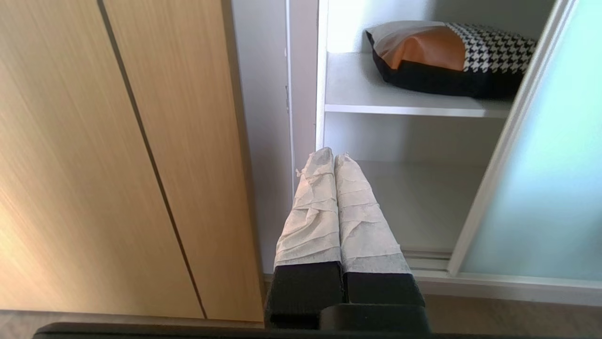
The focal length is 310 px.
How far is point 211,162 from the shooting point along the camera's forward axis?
0.482 metres

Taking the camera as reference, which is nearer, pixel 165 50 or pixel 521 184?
pixel 165 50

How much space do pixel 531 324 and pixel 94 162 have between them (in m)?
1.133

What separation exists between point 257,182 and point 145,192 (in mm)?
240

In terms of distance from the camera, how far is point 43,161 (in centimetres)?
49.5

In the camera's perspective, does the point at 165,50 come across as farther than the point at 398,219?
No

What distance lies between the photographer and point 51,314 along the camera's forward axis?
2.781 feet

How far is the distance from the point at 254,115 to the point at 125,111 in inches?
8.97

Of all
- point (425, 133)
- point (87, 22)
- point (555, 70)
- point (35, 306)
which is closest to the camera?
point (87, 22)

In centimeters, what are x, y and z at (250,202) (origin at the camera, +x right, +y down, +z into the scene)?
(-9.1, 5.3, 56.4)

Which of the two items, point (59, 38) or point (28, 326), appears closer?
point (59, 38)

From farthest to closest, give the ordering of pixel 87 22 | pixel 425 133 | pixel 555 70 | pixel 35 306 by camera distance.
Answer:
pixel 425 133, pixel 35 306, pixel 555 70, pixel 87 22

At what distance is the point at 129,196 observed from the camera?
526mm

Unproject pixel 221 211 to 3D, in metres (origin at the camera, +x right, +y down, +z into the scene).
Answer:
(-0.140, 0.066, 0.540)

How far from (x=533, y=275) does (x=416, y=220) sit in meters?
0.351

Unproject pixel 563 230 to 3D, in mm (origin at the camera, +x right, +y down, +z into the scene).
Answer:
(670, 143, 765)

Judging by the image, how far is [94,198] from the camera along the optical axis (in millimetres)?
533

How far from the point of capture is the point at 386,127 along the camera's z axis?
1.207m

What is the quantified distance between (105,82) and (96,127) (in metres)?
0.078

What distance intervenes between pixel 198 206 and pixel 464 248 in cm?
70.7

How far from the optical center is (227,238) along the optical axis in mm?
580

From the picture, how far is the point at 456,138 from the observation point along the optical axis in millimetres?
1202

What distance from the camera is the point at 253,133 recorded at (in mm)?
617
